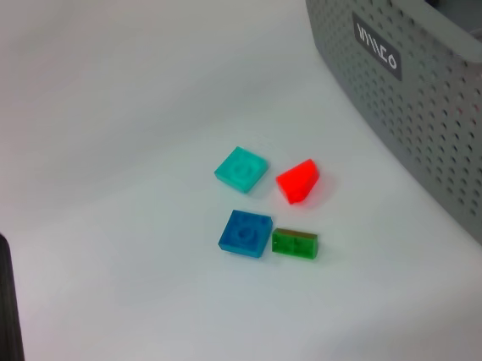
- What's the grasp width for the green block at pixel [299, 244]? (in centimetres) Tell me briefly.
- Roughly 1.7 centimetres.
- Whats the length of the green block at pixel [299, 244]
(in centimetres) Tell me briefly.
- Maybe 3.3 centimetres.
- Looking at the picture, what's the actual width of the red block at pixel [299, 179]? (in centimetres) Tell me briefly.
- 2.2 centimetres, roughly.
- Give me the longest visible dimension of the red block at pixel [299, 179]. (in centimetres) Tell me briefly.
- Around 3.2 centimetres long.
